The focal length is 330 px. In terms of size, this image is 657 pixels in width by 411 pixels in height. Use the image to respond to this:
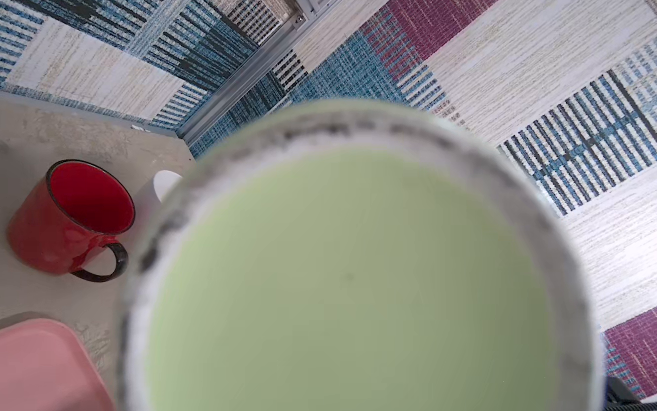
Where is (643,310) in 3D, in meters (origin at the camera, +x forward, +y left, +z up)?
(0.576, -0.543, -0.171)

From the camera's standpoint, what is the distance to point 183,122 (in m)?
0.766

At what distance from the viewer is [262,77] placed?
745 millimetres

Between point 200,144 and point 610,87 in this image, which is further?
point 200,144

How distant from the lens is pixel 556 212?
0.601 meters

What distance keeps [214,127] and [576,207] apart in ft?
2.469

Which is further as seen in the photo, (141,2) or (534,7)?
(534,7)

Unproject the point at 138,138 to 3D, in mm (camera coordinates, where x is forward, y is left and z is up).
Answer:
(610, 350, 114)

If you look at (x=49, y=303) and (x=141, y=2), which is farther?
(x=141, y=2)

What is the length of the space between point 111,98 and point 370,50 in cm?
48.5

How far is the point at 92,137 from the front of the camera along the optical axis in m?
0.515

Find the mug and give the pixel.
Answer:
[348, 331]

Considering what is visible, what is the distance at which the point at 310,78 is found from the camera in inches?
28.21

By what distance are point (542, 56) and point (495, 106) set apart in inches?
3.96

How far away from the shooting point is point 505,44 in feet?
2.010

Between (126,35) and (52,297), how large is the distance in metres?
0.374

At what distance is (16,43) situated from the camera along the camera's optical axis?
419 millimetres

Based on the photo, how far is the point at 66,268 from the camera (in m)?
0.350
